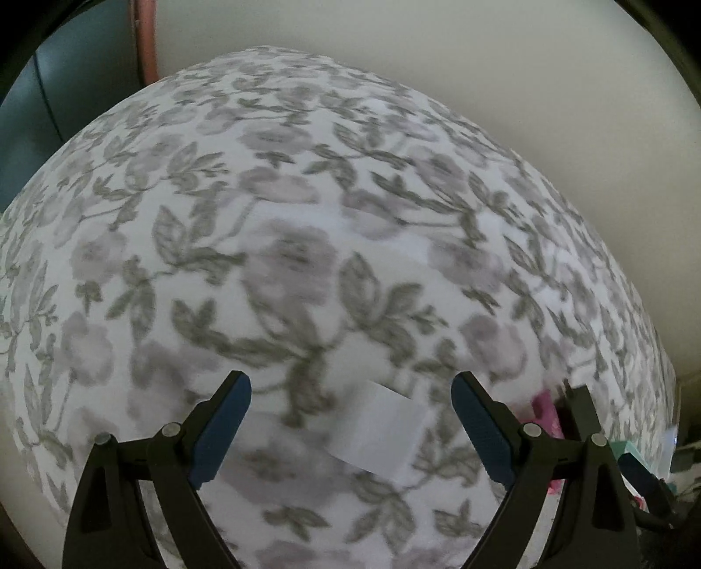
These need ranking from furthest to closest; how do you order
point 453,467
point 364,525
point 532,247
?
point 532,247 → point 453,467 → point 364,525

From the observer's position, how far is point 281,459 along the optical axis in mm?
126

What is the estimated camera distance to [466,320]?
0.180 meters

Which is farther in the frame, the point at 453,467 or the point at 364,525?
the point at 453,467

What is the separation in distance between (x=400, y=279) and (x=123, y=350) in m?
0.194

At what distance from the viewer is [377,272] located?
0.180 m

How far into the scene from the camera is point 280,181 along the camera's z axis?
200mm

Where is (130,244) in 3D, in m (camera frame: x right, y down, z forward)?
(-0.169, -0.044, 0.154)

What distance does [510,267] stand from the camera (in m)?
0.209

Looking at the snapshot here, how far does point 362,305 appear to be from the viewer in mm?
169

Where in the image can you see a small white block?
(382, 433)

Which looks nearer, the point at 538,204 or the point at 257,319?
the point at 257,319

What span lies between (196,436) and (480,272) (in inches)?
8.40

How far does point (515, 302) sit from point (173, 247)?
271mm

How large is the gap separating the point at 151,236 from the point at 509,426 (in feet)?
0.784

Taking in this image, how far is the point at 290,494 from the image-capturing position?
0.118m

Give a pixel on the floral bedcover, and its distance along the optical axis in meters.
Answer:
(307, 197), 0.198 meters

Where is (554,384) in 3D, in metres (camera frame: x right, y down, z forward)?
(0.178, 0.072, 0.175)

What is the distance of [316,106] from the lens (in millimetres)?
261
